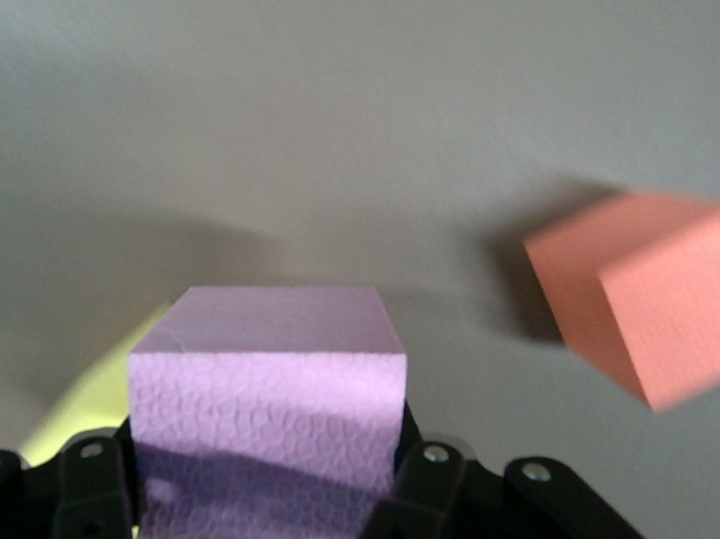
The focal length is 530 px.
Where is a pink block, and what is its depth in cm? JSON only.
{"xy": [639, 272], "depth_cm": 19.2}
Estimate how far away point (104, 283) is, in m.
0.245
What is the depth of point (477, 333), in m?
0.259
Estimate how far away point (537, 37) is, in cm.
23.7
